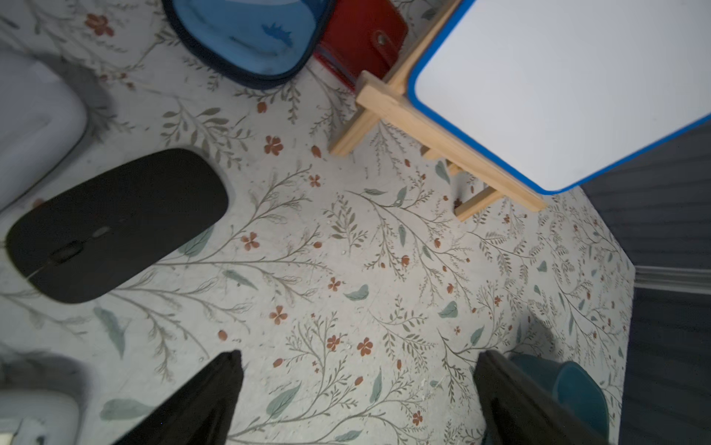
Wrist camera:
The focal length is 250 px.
Q1. how much up/down does the arm need to go, in the gripper frame, to face the black mouse at (114, 227) straight on
A1. 1.7 cm up

Q2. Ignoring left-right and up-down, how far ahead of the fingers along the tool axis is the black mouse at (114, 227)?
A2. 7.2 cm

Q3. Which way is the black mouse at (114, 227), left or right of the gripper jaws?
A3. left

